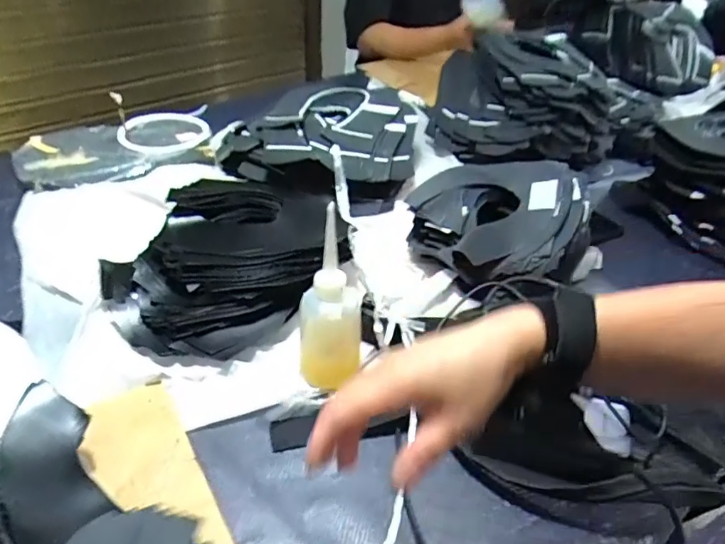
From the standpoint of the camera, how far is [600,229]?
796 mm

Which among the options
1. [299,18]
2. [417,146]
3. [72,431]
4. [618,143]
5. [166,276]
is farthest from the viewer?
[299,18]

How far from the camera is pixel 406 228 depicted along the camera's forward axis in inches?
30.32

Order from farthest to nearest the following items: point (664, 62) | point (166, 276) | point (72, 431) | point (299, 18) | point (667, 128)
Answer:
1. point (299, 18)
2. point (664, 62)
3. point (667, 128)
4. point (166, 276)
5. point (72, 431)

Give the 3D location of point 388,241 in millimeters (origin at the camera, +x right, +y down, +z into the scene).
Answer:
(39, -44, 784)

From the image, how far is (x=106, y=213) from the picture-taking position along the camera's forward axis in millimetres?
746

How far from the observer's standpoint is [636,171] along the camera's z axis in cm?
91.3

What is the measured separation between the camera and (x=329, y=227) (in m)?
0.47

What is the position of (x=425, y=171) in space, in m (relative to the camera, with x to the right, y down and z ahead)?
(0.110, -0.177, 0.937)

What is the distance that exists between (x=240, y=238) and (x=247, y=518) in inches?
10.97

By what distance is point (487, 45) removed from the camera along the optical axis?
3.138 ft

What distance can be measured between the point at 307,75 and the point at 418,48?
53.76 inches

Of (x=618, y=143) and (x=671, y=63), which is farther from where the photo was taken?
(x=671, y=63)

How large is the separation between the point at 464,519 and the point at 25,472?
0.33 m

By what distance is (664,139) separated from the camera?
0.76 m

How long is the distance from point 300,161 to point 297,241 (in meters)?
0.20

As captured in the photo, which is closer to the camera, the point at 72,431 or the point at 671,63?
the point at 72,431

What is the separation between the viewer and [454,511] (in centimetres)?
43.8

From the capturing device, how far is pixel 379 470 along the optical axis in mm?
457

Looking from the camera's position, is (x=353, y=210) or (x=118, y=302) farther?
(x=353, y=210)

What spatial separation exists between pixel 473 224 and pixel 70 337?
1.555ft

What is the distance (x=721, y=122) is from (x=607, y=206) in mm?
187

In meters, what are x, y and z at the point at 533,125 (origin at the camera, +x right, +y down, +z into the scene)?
(0.268, -0.230, 0.840)
